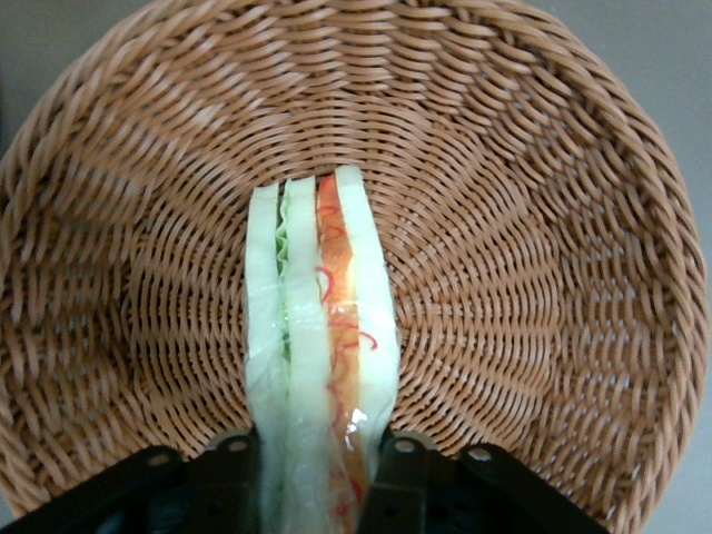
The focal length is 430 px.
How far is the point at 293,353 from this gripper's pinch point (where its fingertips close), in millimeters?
44

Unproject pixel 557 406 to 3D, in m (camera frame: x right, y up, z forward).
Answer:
(0.098, -0.066, 0.212)

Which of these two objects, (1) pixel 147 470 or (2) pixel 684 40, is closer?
(1) pixel 147 470

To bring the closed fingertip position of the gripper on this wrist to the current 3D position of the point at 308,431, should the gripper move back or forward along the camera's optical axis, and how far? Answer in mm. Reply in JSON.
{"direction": "back", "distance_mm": 43}

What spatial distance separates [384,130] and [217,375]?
142 millimetres

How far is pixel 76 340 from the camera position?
187 millimetres

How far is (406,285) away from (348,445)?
10.2 centimetres

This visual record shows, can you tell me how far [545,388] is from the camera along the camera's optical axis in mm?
218

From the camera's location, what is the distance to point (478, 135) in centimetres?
20.7

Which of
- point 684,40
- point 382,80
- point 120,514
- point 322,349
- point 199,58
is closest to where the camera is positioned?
point 120,514

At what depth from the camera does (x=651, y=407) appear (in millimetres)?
181

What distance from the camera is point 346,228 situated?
15.6 cm

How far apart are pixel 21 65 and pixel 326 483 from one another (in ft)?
0.772

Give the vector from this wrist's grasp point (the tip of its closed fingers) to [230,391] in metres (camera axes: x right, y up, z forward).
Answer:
(-0.050, -0.005, 0.045)

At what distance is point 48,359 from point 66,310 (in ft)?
0.068

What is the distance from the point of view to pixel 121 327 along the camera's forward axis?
0.668ft

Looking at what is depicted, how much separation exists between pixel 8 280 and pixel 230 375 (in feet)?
0.315

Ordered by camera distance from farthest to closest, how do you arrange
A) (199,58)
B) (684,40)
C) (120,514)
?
(684,40) > (199,58) > (120,514)

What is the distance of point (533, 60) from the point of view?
0.567ft

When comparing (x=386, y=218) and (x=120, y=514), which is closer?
(x=120, y=514)

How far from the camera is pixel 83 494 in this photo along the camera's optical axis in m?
0.097

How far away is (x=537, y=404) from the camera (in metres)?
0.216

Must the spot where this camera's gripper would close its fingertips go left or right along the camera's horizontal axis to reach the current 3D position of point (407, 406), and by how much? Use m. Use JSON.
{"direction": "right", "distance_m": 0.036}

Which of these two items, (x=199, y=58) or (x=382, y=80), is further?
(x=382, y=80)

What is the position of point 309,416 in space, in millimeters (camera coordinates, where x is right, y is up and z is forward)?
(-14, -41, 122)

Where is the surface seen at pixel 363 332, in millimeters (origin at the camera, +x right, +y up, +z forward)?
(1, -18, 133)

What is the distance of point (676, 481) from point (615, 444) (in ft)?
0.312
